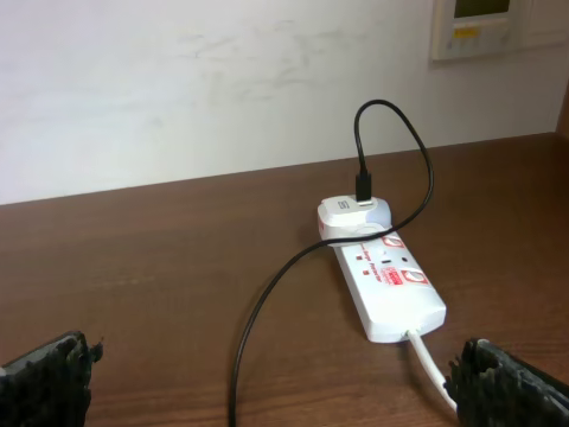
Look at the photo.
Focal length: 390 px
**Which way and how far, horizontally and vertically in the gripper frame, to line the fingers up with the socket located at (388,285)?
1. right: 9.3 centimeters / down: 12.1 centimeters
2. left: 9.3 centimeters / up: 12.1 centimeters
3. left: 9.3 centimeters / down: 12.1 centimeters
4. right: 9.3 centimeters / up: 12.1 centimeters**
1

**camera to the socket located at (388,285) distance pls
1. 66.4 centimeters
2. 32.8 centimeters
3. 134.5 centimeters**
2

